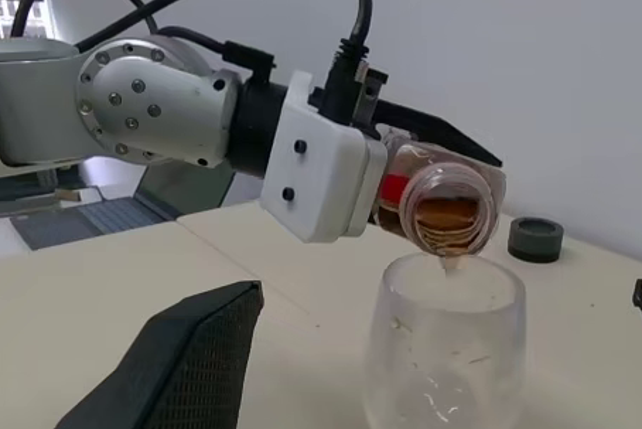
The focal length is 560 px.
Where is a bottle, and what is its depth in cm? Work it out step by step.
Pixel: (458, 190)
Edge pixels: (382, 179), (495, 223)
Apparent span = sqrt((495 - 382)^2 + (223 - 179)^2) = 121 px
Physical span: about 5.2 cm
Distance = focal length * physical span / apparent span = 560 * 5.2 / 121 = 24.1 cm
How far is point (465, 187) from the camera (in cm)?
22.9
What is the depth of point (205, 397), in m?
0.07
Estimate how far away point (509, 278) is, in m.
0.24
